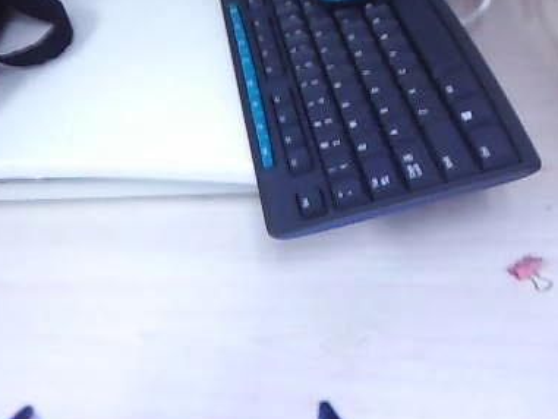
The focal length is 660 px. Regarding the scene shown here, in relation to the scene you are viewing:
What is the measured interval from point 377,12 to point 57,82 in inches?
10.20

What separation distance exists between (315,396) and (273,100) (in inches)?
6.83

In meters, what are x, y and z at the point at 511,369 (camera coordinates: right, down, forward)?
(0.116, 0.080, 0.349)

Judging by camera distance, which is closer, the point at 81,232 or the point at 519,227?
the point at 519,227

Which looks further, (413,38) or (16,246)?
(16,246)

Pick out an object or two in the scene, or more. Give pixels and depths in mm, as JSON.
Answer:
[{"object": "tiny pink clip", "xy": [526, 271], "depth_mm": 383}, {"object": "keyboard", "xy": [356, 56], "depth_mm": 417}]

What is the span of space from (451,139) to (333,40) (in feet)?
0.400

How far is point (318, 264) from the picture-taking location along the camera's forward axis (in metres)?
0.419

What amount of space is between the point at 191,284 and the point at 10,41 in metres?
0.301

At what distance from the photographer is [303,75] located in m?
0.418

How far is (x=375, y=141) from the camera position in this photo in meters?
0.367

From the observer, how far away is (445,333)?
0.369 metres

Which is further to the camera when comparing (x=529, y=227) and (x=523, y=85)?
(x=523, y=85)

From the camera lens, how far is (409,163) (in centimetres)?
35.2

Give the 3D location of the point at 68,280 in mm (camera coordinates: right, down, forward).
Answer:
(-145, 49, 456)

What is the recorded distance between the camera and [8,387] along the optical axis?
1.344ft

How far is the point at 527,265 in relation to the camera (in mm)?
384

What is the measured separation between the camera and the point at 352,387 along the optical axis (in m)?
0.361
